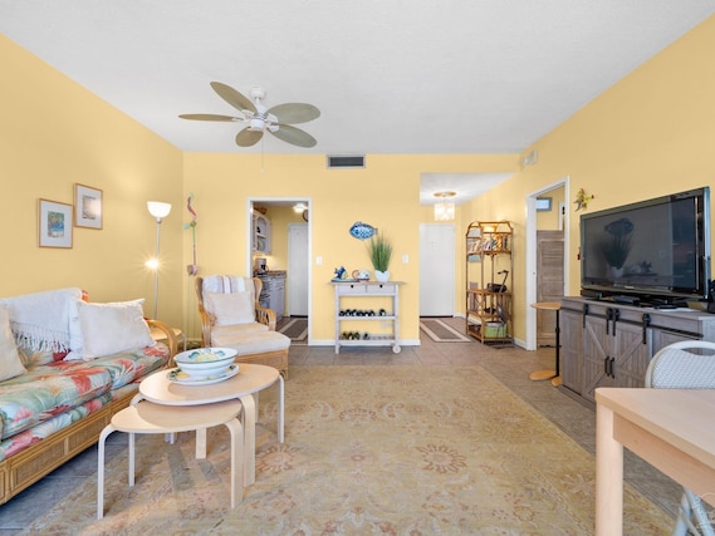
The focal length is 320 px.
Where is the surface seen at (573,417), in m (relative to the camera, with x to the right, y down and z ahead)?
(1.60, 1.10, 2.37)

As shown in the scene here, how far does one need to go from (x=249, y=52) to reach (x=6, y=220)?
6.78 ft

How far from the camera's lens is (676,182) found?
2.21 metres

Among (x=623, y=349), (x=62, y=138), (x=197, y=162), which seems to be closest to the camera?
(x=623, y=349)

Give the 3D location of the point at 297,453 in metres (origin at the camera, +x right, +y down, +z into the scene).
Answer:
(-0.36, 1.11, 1.93)

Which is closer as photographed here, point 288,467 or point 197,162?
point 288,467

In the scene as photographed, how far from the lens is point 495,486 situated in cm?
164

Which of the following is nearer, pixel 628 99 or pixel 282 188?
pixel 628 99

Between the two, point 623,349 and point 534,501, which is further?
point 623,349

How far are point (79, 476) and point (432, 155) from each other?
15.2ft

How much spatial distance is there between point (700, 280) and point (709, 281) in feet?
0.11

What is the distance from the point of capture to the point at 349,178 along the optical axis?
4.52 meters

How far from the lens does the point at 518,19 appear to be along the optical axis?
2.02 metres

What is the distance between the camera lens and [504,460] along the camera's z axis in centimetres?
186

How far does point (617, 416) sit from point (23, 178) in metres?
3.63

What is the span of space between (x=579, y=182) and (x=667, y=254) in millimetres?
1429

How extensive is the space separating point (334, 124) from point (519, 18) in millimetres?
2007

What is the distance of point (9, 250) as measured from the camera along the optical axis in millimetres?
2299

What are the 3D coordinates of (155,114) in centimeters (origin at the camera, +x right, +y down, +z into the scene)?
(-210, -159, 338)

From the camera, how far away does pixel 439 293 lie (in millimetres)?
6900

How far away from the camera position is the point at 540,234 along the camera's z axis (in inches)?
170

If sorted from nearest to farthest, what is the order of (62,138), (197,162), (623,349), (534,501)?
(534,501) < (623,349) < (62,138) < (197,162)

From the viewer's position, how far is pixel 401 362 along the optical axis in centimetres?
375
